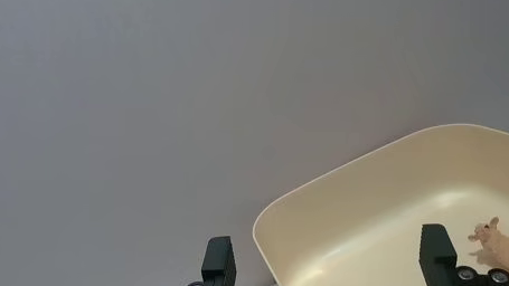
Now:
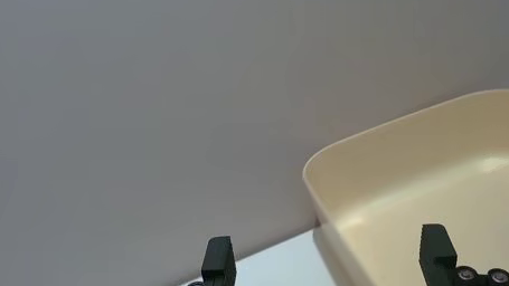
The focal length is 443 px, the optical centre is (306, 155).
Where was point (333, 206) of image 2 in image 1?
[287, 261]
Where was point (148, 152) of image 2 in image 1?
[83, 223]
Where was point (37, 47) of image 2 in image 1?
out of view
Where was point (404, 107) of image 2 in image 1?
[354, 150]
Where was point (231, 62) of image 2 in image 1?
[167, 120]
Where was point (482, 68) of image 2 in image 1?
[428, 104]
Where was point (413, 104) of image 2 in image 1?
[363, 146]
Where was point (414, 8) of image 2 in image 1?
[354, 51]
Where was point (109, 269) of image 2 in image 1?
out of view
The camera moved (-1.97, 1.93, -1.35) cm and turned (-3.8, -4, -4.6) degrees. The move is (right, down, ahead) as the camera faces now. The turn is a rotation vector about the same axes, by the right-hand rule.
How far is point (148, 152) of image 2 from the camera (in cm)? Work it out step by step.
Match in image 1: (83, 223)
Lens distortion: small
With the camera's turn undone = (83, 223) rotated by (3.8, 4, 4.6) degrees = (118, 175)
Parallax in x = 118 - 148 = -30 px
Pixels from centre = 118 - 306 = -188 px
Depth = (focal length × move right - pixels from centre × move ahead) / parallax = (443 × (-1.97) - (-188) × (-1.35)) / (-30) = (-872.71 - 253.8) / (-30) = -1126.51 / (-30) = 37.6 cm
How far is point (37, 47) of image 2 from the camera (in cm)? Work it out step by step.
Match in image 1: out of view, so can't triangulate
Estimated depth ≈ 31.4 cm
